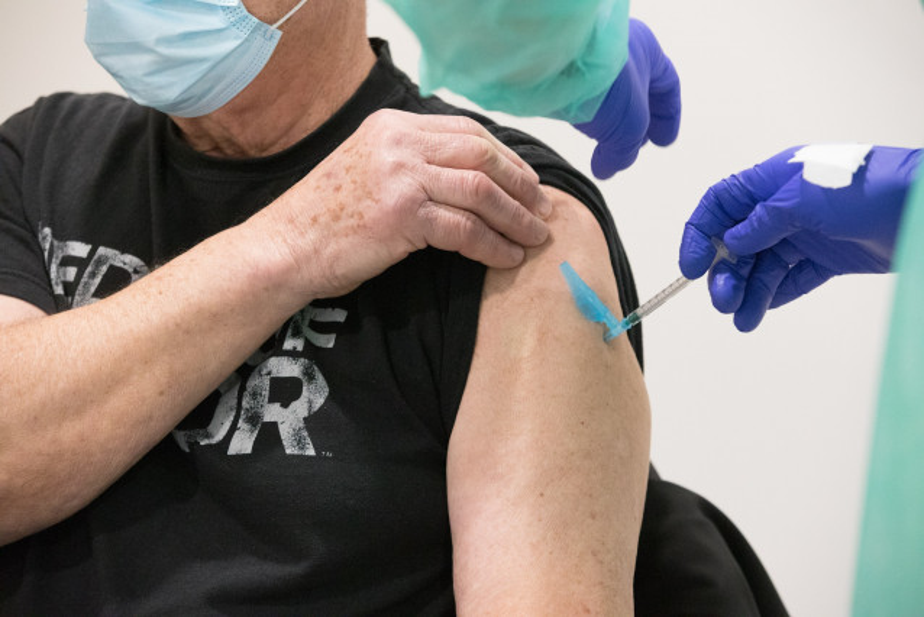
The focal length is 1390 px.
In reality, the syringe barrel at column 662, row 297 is 0.6 cm wide.
